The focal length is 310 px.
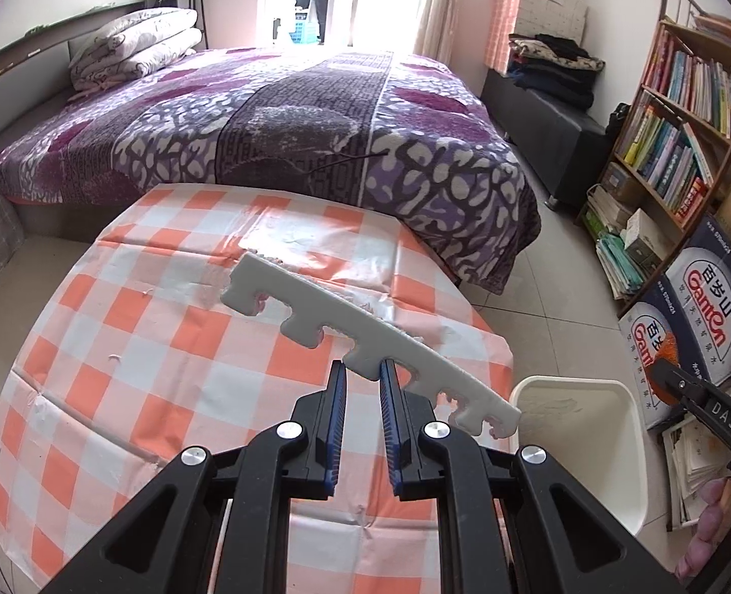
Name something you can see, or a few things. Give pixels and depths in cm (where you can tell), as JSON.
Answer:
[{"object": "checked table", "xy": [166, 364], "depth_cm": 26.6}, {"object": "long white notched foam strip", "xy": [364, 346], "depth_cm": 12.3}, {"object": "bin", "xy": [618, 465]}, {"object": "purple bed", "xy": [268, 126], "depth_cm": 44.5}, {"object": "bookshelf", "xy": [684, 136]}]

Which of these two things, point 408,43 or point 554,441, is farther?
point 408,43

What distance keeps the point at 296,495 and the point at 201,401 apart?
0.236 meters

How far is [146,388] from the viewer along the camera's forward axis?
0.245 m

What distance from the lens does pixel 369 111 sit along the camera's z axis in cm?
51.6

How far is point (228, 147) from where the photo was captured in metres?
0.448

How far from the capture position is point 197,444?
0.226 m

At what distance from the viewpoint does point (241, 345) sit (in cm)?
29.4

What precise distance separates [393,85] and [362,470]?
0.838 metres

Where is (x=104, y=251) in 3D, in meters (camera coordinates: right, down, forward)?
(-0.383, -0.066, 0.336)

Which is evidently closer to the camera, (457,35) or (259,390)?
(259,390)

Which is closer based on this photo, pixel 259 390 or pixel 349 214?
pixel 259 390

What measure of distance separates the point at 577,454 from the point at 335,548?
0.406 m

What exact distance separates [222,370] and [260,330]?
0.190 ft

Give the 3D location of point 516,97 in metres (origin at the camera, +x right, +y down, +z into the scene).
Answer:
(0.820, -1.078, 1.297)

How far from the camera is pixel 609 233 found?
81.4cm

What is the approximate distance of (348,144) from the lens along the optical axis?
1.467 ft

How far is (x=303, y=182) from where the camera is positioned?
18.64 inches
